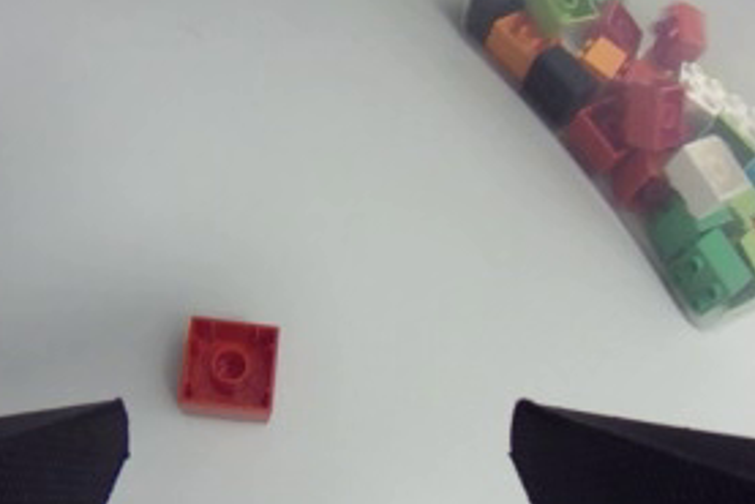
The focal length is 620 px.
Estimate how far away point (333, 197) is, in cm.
27.5
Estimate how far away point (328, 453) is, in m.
0.22
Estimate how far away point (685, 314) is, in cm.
27.6
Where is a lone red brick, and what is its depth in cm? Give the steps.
Location: (230, 366)
Opposite edges: (182, 363), (276, 375)
Size in the image = √((276 - 182)² + (375 - 363)²) = 95 px
Actual size ≈ 3.4 cm
Distance from the camera = focal length · actual size / size in the image = 620 · 3.4 / 95 = 22.2 cm
